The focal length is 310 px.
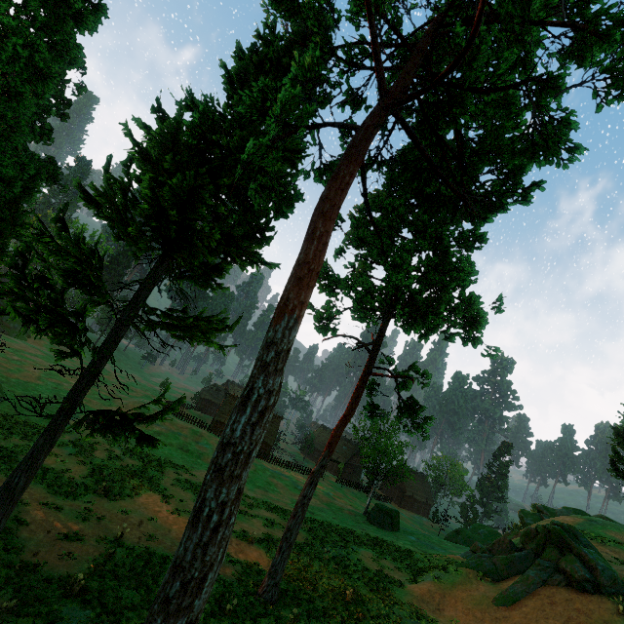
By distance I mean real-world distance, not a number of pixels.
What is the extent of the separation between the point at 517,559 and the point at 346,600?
1340 cm

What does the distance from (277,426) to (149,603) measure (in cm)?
5124

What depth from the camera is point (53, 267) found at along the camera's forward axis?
47.5 ft

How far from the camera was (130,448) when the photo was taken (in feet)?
103

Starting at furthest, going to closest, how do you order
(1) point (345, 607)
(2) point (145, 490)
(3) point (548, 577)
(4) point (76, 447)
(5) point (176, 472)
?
(5) point (176, 472)
(4) point (76, 447)
(2) point (145, 490)
(3) point (548, 577)
(1) point (345, 607)

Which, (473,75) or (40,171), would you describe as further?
(40,171)

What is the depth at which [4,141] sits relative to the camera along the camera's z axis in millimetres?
11406

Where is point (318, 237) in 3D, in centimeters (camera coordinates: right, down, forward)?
(19, -222, 927)

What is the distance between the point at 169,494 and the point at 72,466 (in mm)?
7436

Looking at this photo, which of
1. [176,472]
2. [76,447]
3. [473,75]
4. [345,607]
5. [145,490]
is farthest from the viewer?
[176,472]

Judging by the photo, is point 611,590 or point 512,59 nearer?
point 512,59

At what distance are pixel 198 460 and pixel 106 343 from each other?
28.6 m

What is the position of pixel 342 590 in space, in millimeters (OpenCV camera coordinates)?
(1881, 17049, 19109)

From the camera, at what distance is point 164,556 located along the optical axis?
16.7 metres

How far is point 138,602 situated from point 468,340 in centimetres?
1927

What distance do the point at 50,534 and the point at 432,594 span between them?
22902 millimetres

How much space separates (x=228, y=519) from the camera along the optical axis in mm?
6742

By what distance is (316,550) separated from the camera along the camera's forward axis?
24.7 metres

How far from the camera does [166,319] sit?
1638cm

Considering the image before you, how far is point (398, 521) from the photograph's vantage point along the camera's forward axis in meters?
38.1

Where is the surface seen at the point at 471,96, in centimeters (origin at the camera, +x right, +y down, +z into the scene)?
(749, -1014, 1466)

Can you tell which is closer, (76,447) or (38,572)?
(38,572)

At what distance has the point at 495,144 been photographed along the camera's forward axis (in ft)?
43.5
